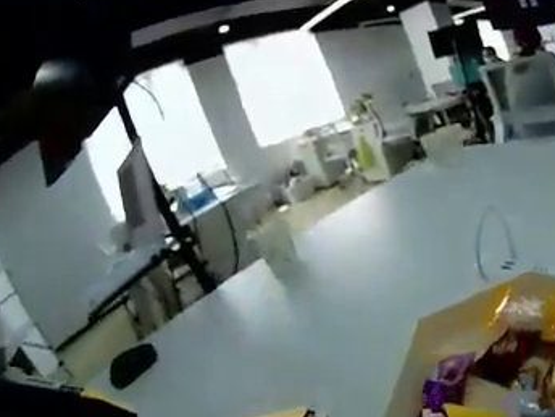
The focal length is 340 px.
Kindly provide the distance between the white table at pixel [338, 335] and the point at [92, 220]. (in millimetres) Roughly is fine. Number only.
4320

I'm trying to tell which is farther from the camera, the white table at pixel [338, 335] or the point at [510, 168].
point at [510, 168]

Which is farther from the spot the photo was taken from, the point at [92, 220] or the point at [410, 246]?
point at [92, 220]

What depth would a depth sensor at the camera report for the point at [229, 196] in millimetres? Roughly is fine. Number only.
2298

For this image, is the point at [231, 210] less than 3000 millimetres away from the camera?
Yes.

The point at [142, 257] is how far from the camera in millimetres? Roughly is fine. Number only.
777

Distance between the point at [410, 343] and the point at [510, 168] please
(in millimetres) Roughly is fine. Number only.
551

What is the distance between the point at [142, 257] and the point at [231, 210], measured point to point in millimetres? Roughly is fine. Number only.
1519

